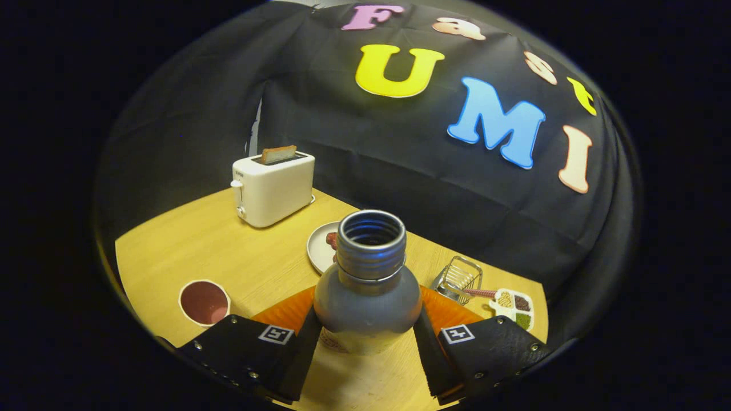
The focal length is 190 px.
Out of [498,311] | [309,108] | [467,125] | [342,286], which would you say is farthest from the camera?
[309,108]

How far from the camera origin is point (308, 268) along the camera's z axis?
1.100ft

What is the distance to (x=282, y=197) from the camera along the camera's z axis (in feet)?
1.395

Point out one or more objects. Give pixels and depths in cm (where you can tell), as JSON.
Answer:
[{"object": "grey open-necked bottle", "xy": [368, 291], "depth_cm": 8.3}, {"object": "plate", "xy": [321, 246], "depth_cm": 38.4}, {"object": "small wire basket", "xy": [457, 278]}, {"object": "wooden table", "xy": [240, 257], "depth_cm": 31.1}, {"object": "cup", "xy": [204, 302]}, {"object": "white toaster", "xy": [273, 188], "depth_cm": 38.4}]

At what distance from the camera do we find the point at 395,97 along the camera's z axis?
51.9cm

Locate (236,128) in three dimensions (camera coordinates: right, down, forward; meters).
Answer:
(-0.712, -0.515, 0.706)

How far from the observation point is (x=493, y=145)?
1.544 feet

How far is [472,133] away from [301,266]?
635 mm

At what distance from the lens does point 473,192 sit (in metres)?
0.555

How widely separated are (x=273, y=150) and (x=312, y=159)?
11.3 cm

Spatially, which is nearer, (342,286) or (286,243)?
(342,286)

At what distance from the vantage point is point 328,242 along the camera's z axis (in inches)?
15.65

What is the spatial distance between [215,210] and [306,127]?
1.755 feet

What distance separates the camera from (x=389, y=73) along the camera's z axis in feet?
1.582

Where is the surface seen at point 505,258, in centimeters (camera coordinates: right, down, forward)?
(53.2, 20.7, 57.5)

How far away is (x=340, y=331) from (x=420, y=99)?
26.82 inches

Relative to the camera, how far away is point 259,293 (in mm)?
255

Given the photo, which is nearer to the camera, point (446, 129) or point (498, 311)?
point (498, 311)
